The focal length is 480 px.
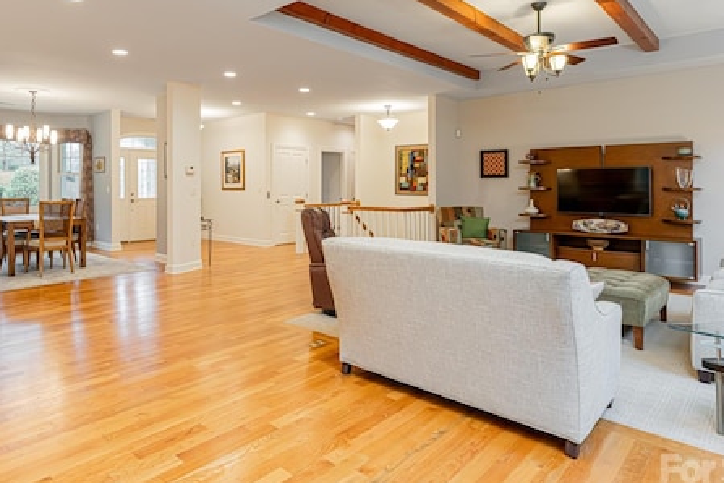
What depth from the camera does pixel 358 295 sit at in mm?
2957

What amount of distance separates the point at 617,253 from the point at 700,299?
350 centimetres

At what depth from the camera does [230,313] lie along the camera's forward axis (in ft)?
15.1

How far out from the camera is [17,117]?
8266 mm

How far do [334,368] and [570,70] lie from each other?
513cm

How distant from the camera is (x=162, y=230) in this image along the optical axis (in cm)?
724

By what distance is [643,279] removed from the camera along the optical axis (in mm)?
4231

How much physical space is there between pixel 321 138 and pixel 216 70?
4.78m

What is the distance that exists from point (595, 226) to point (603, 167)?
788mm

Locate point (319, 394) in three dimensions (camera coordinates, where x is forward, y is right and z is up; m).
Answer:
(2.95, -0.27, -0.91)

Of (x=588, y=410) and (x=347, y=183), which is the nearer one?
(x=588, y=410)

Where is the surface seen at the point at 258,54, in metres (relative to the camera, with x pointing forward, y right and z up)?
(5.04, -1.15, 2.06)

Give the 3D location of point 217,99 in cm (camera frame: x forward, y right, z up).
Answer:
(763, -241, 236)

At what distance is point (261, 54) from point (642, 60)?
446cm

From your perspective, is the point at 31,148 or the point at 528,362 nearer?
the point at 528,362

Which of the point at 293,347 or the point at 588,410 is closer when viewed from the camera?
the point at 588,410

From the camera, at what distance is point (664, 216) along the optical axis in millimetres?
6413

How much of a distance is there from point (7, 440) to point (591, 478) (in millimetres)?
2695

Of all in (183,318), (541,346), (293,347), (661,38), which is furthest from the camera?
(661,38)

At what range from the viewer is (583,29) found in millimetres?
5328

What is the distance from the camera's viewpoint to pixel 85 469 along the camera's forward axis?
207 cm

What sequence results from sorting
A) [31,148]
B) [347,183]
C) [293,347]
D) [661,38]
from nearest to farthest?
[293,347]
[661,38]
[31,148]
[347,183]

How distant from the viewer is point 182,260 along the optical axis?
21.4 feet
